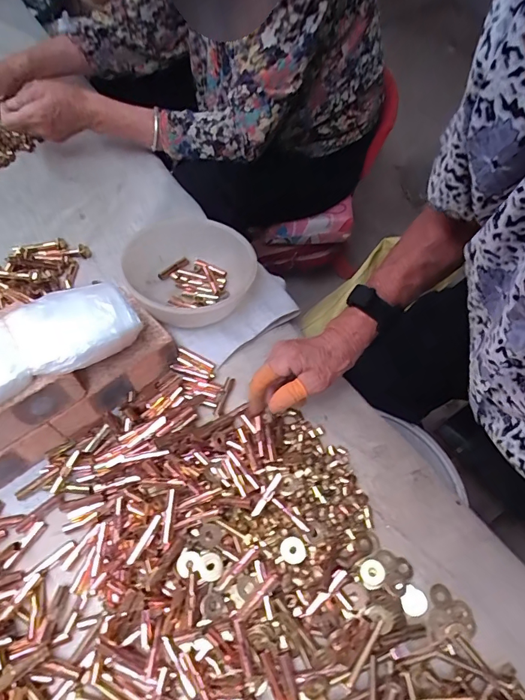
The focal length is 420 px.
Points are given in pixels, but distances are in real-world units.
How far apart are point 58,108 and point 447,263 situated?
0.592 m

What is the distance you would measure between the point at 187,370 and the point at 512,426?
13.15 inches

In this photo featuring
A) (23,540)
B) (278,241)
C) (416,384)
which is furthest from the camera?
(278,241)

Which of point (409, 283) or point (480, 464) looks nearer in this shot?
point (409, 283)

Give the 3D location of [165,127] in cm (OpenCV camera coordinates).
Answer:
(-15.4, -35.4, 67.4)

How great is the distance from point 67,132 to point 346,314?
53.8cm

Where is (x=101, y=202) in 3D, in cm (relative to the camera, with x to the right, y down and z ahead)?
(-25.0, -22.9, 65.9)

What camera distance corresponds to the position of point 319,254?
3.658 ft

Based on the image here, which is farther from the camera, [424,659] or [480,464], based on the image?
[480,464]

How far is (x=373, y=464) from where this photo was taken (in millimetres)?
473

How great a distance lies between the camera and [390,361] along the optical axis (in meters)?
0.692

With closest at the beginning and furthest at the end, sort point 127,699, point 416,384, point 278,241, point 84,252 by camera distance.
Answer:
point 127,699 → point 84,252 → point 416,384 → point 278,241

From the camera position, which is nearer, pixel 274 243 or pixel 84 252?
pixel 84 252

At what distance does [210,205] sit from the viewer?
794 mm

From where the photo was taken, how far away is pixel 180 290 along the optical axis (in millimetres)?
558

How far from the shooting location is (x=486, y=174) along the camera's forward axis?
27.2 centimetres

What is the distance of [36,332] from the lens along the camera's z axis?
38.5 cm

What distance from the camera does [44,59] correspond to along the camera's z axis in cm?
73.1

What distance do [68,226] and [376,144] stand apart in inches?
26.94

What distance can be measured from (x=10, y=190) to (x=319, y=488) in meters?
0.645

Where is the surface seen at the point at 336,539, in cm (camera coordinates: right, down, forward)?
(7.4, 18.8, 42.2)

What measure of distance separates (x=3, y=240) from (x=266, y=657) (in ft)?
2.023

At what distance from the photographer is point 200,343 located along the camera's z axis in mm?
516
